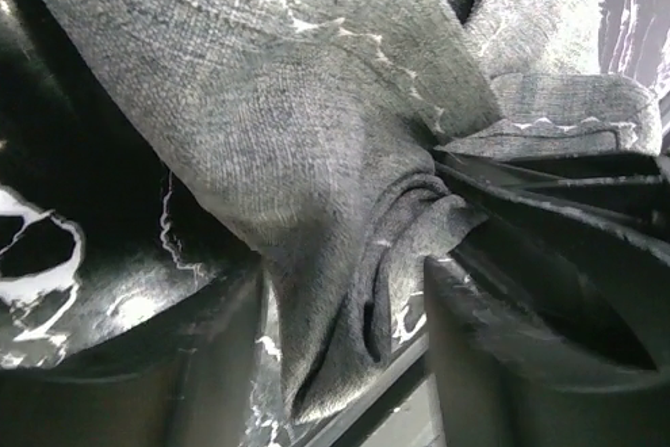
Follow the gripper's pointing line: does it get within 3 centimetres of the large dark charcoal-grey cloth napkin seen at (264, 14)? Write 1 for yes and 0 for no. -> 0
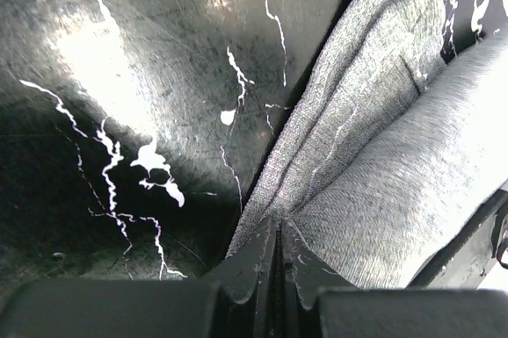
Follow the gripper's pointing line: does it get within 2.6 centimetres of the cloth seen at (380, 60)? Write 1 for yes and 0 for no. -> 0
